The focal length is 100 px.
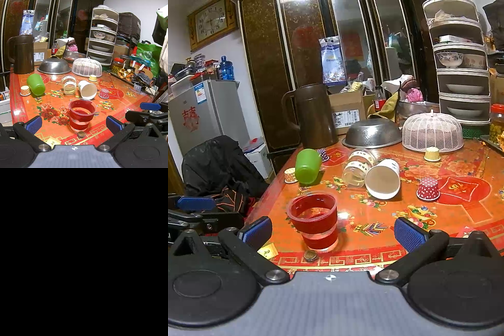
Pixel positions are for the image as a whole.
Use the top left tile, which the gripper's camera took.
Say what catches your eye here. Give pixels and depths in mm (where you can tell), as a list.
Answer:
- white mesh food cover (87, 67)
- red band (82, 114)
- red patterned table (122, 105): 442 mm
- clear labelled cup (69, 85)
- white paper cup (87, 89): 420 mm
- brown jug (23, 54): 555 mm

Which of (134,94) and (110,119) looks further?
(134,94)

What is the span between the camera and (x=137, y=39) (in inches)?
46.71

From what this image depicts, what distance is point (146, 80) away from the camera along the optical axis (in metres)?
0.660

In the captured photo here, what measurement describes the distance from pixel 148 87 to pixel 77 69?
53.8 centimetres

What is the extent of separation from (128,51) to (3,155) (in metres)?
1.379

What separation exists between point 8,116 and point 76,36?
1.506 metres

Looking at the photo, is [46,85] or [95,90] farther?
[46,85]

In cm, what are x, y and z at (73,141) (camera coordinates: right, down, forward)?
(-2.7, 15.1, 24.2)

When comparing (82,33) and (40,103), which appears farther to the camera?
(82,33)

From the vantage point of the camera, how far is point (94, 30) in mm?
776

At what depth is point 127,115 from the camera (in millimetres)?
156

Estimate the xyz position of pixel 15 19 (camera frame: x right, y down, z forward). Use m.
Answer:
(-0.758, -0.775, 0.809)

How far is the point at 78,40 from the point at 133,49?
0.859 meters

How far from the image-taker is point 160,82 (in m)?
0.912

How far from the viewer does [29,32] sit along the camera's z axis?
960 mm

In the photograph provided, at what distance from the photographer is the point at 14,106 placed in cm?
30.9

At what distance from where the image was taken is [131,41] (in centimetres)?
112.1
